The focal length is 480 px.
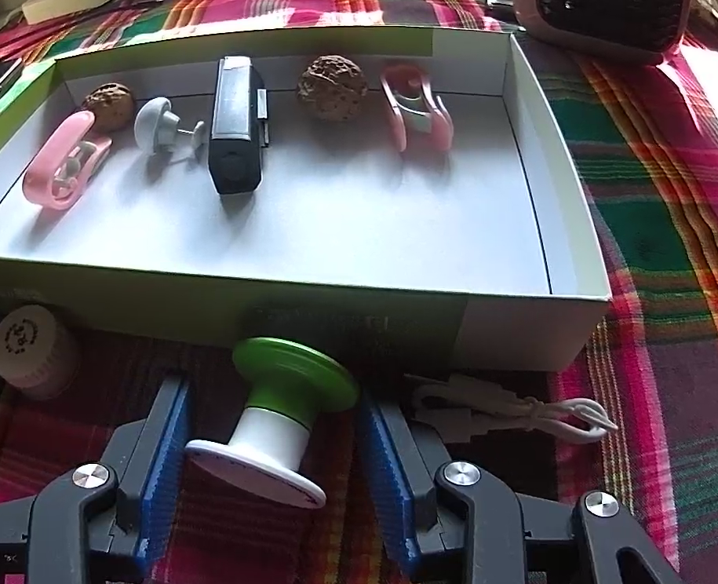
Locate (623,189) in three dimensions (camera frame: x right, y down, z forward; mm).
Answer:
(114, -40, 180)

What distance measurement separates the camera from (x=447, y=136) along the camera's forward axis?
180mm

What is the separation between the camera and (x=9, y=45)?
338mm

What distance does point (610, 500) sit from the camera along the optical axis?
7.4cm

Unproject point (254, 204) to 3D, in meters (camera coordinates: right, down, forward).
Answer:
(-0.038, -0.033, 0.175)

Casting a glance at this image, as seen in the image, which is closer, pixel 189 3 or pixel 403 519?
pixel 403 519

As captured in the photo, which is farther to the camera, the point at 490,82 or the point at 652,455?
the point at 490,82

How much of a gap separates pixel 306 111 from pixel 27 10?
0.411 metres

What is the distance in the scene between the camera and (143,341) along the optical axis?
14.2cm

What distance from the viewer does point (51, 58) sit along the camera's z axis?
28.7 centimetres

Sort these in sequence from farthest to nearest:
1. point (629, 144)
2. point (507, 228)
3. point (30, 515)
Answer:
point (629, 144), point (507, 228), point (30, 515)

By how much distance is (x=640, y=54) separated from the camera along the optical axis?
234 millimetres

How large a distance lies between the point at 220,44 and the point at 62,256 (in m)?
0.123

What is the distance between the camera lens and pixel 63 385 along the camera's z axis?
0.129 metres

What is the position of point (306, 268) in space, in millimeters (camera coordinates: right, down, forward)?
(-17, -8, 157)

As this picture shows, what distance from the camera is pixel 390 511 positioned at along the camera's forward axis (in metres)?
0.084

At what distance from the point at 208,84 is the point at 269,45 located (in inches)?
1.55

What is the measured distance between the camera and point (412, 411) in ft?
0.397

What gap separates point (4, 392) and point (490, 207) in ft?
0.604

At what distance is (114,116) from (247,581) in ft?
0.654

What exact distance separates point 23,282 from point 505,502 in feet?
0.458

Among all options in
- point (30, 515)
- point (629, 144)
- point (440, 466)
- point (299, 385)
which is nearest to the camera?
point (30, 515)
